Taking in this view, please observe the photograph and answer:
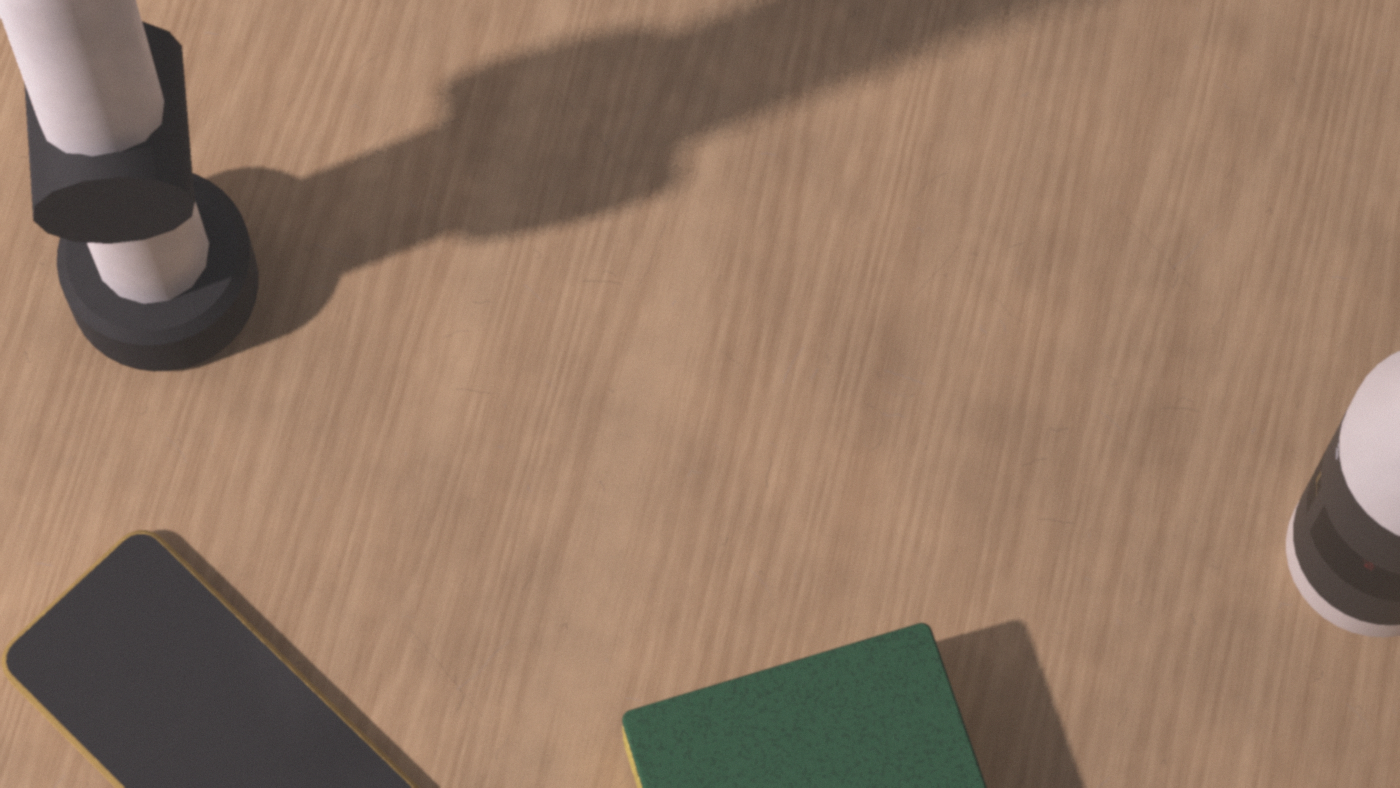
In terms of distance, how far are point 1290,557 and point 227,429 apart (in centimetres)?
39.0

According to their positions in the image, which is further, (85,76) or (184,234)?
(184,234)

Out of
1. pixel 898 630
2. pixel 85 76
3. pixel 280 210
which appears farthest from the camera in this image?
pixel 280 210

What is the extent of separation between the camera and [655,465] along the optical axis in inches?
49.64

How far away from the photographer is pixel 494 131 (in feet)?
4.289

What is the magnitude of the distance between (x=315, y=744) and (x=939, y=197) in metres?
0.312

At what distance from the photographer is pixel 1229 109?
1313mm

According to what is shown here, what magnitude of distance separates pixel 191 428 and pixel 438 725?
0.480ft

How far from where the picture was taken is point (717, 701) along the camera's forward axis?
3.926ft

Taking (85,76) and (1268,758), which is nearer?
(85,76)

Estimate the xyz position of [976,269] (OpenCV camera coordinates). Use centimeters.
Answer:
(10.4, -4.7, 128.9)

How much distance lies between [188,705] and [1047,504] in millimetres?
318

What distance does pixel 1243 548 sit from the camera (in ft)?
4.105

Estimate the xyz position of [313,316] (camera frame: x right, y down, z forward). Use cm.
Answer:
(-14.4, -2.9, 128.0)

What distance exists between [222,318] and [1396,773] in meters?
0.452

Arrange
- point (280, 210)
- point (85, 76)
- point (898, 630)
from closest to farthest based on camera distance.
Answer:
1. point (85, 76)
2. point (898, 630)
3. point (280, 210)

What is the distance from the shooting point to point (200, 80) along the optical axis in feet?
4.311

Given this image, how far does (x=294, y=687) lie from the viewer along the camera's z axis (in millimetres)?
1222

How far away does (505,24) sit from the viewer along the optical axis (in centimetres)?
132.3

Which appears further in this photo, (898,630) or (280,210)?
(280,210)

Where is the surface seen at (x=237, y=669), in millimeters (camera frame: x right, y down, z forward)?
(-165, 98, 1224)

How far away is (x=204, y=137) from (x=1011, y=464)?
0.329m

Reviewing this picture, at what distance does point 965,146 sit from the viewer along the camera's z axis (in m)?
1.306
